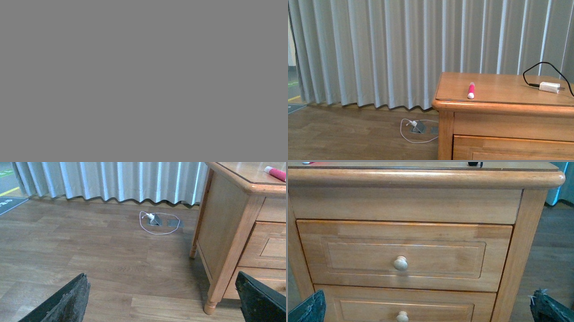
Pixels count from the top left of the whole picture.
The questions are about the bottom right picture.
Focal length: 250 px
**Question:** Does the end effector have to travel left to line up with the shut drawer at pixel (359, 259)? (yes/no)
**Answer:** Yes

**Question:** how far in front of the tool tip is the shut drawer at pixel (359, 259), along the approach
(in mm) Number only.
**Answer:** 313

